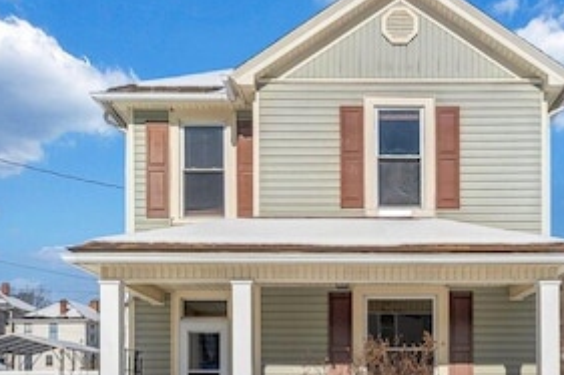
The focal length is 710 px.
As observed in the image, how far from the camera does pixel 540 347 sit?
347 inches

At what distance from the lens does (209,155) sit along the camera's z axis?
12596mm

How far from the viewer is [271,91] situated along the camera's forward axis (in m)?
11.9

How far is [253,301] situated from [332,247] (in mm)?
1566

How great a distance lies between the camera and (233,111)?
12.5 m

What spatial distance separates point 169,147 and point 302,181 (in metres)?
2.50

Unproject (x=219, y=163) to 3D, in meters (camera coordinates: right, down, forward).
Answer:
(-1.06, -0.40, 12.53)

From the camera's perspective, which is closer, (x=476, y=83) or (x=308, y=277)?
(x=308, y=277)

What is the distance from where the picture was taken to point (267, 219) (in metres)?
11.4

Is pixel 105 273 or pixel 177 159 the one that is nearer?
pixel 105 273

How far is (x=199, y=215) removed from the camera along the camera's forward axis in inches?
486

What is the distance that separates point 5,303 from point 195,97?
35.5 meters

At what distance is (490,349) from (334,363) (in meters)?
2.51

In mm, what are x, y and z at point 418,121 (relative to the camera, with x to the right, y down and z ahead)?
(2246, -1081, 11697)

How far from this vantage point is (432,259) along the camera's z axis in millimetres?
9102

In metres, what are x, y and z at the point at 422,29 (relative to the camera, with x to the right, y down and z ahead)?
(2.32, -2.59, 11.89)

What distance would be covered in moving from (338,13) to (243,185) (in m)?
3.21

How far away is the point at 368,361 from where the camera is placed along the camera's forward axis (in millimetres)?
8923

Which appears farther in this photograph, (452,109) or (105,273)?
(452,109)

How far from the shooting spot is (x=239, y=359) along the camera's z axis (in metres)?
9.25

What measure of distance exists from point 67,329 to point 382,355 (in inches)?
1652
